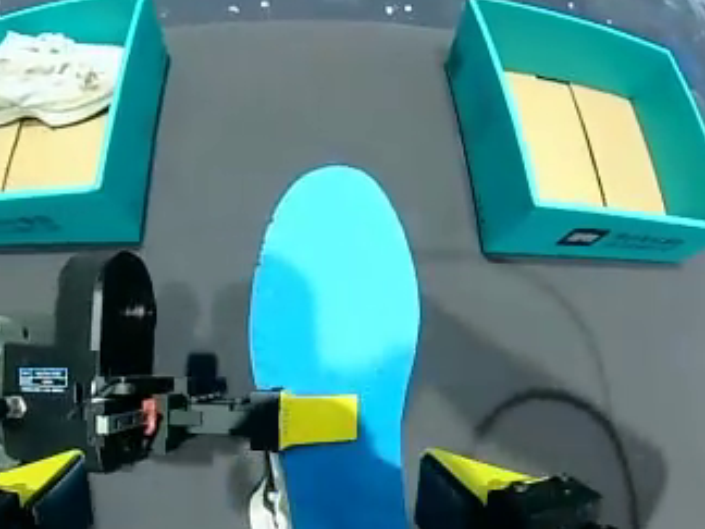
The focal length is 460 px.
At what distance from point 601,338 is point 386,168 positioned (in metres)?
0.36

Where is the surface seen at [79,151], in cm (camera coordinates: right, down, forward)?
(-35.1, -15.7, 51.8)

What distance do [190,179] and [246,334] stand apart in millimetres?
203

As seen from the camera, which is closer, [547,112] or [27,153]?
[27,153]

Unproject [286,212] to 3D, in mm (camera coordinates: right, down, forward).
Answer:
(-35, -28, 245)

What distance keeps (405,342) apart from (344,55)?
51.6 cm

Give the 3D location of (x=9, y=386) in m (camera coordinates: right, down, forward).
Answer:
(-0.165, 0.059, 0.174)

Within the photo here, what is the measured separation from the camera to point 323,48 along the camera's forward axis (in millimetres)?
618

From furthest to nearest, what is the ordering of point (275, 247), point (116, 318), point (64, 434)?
point (275, 247), point (116, 318), point (64, 434)

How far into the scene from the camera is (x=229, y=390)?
464 mm

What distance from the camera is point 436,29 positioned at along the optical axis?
2.176 ft

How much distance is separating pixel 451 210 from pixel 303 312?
377 mm

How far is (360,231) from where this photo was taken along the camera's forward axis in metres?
0.25

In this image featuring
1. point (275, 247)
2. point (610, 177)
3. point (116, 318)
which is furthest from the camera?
point (610, 177)

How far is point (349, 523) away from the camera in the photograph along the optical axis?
205 mm

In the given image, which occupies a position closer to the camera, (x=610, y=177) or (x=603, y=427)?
(x=603, y=427)

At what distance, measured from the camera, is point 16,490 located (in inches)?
2.54

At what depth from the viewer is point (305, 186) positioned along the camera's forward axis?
25.2cm

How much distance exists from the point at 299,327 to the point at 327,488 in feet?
0.27

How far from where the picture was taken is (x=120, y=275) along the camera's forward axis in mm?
207

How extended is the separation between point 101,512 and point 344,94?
0.60 metres

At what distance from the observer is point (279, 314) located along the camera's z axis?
0.742ft

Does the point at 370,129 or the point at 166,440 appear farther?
the point at 370,129
